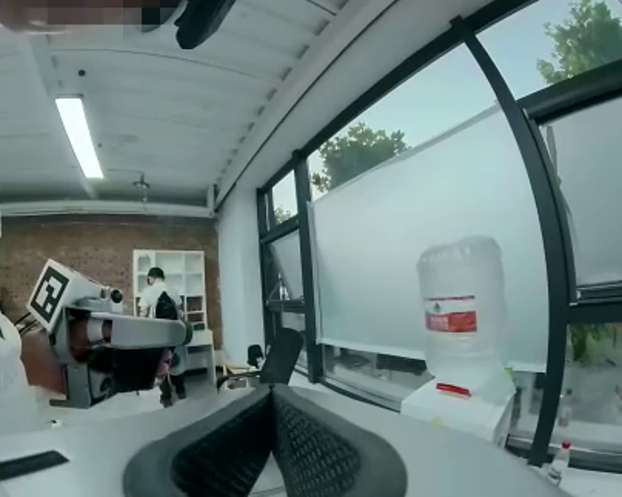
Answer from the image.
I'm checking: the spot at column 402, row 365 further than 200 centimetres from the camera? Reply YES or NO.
NO.
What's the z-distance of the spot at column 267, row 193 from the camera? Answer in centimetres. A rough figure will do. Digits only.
295
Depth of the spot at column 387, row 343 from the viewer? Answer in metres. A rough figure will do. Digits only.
1.45
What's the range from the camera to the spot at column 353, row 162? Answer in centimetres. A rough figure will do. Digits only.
178
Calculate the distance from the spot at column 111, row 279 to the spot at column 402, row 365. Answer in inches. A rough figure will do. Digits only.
141
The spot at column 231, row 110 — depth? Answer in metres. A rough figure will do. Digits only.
1.94
